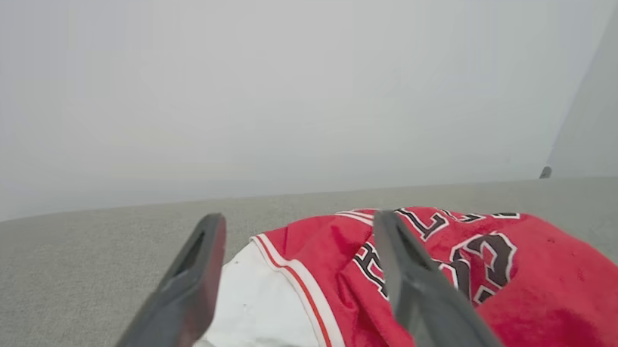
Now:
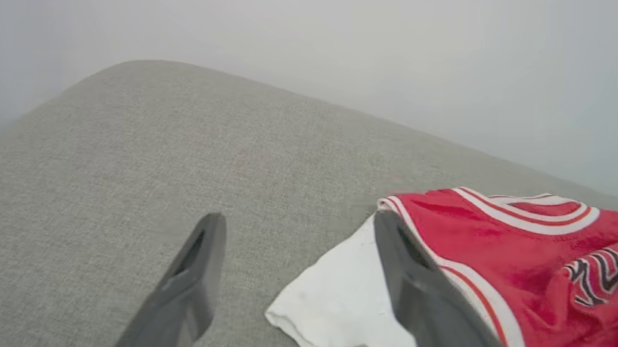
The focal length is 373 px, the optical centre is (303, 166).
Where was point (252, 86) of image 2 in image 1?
[77, 236]
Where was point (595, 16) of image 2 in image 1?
[385, 46]
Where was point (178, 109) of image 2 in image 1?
out of view
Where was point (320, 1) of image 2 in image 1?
[132, 112]
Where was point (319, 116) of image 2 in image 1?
[154, 246]
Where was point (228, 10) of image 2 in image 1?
[40, 151]
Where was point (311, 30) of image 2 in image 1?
[136, 140]
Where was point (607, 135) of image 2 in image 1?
[441, 133]
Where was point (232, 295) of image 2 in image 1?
out of view
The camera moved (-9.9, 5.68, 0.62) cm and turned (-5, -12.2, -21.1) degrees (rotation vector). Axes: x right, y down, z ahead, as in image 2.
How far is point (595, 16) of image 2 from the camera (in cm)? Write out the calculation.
Same point in image 1: (385, 46)
Lens distortion: too large to triangulate
Estimated depth ≈ 49.7 cm
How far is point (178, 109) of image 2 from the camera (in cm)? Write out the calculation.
Same point in image 1: out of view, so can't triangulate
Estimated depth ≈ 36.4 cm
